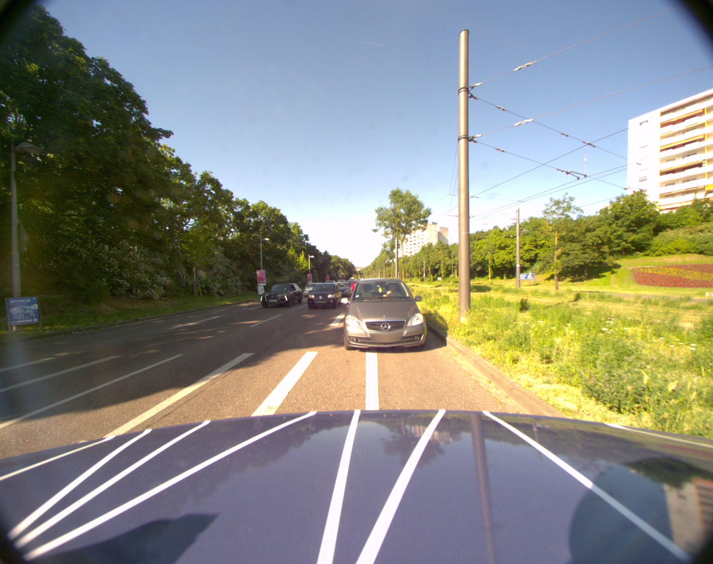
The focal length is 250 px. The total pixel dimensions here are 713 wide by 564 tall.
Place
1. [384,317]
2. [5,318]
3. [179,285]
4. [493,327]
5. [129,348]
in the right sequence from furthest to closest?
[179,285] > [5,318] > [129,348] > [493,327] > [384,317]

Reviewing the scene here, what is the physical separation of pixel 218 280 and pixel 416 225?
59.5 feet

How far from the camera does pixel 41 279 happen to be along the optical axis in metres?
12.0

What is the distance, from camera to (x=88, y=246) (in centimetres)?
1589

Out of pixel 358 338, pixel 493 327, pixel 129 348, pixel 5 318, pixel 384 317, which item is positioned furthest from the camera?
pixel 5 318

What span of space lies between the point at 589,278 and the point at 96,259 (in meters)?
51.5

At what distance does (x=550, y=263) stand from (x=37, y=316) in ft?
159

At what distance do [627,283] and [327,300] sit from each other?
1506 inches

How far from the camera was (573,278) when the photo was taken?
37.3 metres

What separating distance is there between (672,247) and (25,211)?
199ft

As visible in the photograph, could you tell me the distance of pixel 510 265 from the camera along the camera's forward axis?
47379 millimetres

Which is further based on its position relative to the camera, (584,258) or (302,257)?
(302,257)

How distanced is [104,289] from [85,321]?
307cm

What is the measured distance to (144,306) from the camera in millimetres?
15093

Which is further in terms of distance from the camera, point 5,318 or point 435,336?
point 5,318

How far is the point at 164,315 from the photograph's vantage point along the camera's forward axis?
505 inches

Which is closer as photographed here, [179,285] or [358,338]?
[358,338]

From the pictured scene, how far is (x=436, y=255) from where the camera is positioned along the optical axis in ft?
172

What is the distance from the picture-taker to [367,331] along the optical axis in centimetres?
513

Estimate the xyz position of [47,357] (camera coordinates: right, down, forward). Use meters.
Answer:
(-7.85, 1.83, 6.34)

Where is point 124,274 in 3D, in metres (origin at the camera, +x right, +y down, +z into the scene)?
(-13.95, -0.63, 14.95)

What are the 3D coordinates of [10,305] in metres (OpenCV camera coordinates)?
(-13.36, 0.78, 9.63)

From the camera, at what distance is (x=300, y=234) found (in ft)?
183
